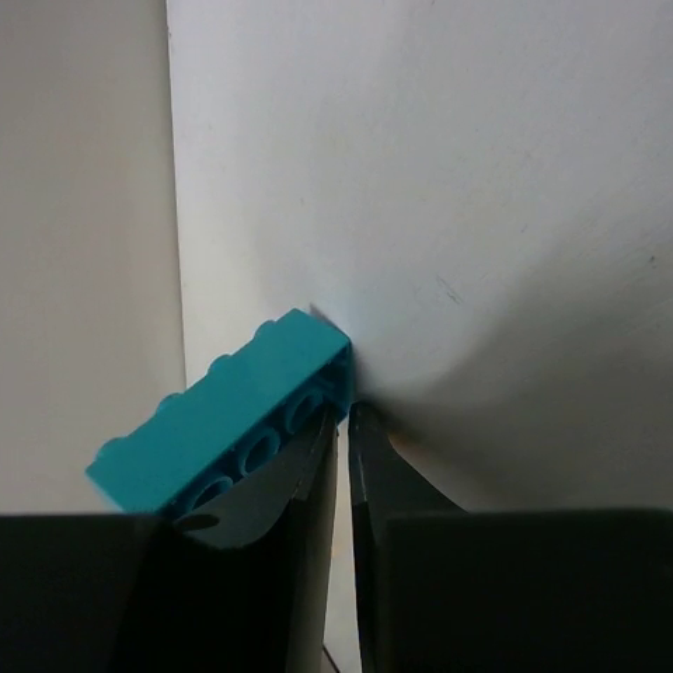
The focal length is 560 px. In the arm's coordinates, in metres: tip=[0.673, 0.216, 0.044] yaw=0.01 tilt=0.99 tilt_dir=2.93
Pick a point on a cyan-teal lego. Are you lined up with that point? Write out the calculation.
Cyan-teal lego: at (211, 433)
Going straight down, the gripper lands at: (362, 403)
Offset right in the image ≈ 0.006 m (measured parallel to the ground, though from here the point appears left of the landing spot)
Offset up in the image ≈ 0.020 m (measured parallel to the ground, though from here the point appears below the landing spot)
Image right, in the arm's axes = (cos(yaw), sin(yaw)) = (cos(0.01), sin(0.01)) = (1.000, 0.010)
Image up, in the arm's axes = (-sin(yaw), cos(yaw)) = (-0.010, 1.000)
Move = offset right * image right + offset up * image up = 0.006 * (1.000, 0.010) + 0.020 * (-0.010, 1.000) = (0.006, 0.020) m
Target = tip + move = (0.673, 0.216) + (0.006, 0.020) = (0.679, 0.236) m
Length of the move = sqrt(0.006^2 + 0.020^2) = 0.021 m
Lined up (within 0.02 m)? 0.021 >= 0.02, so no
